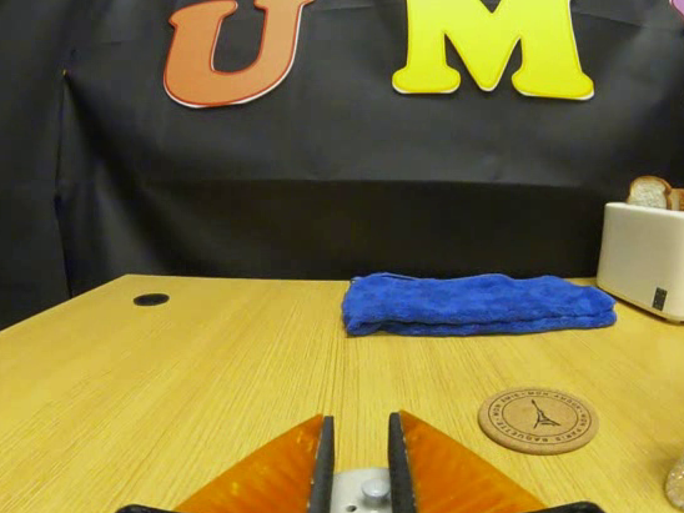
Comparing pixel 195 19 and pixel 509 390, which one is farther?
pixel 195 19

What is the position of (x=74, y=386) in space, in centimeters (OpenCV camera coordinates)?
(-23.9, 12.9, 27.8)

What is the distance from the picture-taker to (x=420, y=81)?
58.3cm

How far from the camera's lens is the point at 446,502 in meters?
0.083

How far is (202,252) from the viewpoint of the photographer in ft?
2.287

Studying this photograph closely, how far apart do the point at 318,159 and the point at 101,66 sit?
1.817ft

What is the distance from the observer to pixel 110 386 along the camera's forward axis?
0.948 ft

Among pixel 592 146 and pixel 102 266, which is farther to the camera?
pixel 102 266

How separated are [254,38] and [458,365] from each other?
2.244ft

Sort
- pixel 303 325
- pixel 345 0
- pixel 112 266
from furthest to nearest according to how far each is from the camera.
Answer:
pixel 112 266
pixel 345 0
pixel 303 325

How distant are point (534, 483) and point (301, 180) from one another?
57.2 cm

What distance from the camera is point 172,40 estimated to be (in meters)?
0.635

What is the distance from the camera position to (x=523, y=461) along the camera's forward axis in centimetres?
19.8

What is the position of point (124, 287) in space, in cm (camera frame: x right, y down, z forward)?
(-37.5, 6.0, 61.2)

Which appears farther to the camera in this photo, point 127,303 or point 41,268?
point 41,268

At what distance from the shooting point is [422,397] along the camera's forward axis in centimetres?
29.1

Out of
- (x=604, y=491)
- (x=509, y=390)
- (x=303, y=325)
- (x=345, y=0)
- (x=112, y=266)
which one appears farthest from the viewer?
(x=112, y=266)

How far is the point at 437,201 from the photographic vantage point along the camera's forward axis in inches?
23.97

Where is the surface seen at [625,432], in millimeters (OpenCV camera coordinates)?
(196, 141, 201)

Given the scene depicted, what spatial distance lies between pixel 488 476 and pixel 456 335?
1.079ft

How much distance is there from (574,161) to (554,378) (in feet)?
1.450

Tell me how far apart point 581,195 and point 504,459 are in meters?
0.533

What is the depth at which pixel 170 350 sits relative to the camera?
37.8cm
